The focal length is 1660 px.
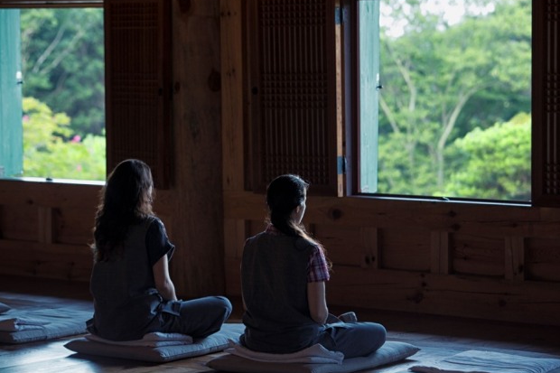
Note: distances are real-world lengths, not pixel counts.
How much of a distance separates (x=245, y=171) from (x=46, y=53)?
1381 centimetres

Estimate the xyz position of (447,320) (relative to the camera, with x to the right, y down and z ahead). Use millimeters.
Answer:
(911, 727, 9023)

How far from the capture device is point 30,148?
21954mm

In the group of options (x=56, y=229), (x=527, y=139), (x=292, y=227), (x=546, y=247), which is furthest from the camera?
(x=527, y=139)

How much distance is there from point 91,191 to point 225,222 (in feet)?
3.90

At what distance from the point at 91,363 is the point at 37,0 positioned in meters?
4.07

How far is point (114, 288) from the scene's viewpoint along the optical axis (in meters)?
7.58

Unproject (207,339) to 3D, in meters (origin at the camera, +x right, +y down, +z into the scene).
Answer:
(-0.35, 0.73, 7.95)

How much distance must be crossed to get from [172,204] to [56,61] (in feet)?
44.7

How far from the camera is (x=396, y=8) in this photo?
21287 mm

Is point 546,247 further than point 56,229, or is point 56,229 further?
point 56,229

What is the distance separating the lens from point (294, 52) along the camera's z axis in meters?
9.50

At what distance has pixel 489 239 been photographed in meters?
8.95

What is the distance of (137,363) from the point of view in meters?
7.47

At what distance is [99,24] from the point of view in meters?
23.8

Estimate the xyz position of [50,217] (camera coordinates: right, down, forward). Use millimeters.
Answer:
(-1550, 207, 11203)

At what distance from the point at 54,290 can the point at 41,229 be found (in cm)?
82

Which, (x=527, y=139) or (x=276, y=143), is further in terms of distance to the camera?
(x=527, y=139)

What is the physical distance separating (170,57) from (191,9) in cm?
36

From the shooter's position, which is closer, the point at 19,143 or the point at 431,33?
the point at 19,143

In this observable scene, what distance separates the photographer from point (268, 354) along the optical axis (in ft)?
23.1

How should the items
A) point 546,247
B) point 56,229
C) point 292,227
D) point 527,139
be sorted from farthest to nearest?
point 527,139, point 56,229, point 546,247, point 292,227

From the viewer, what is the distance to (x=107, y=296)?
7.63 metres
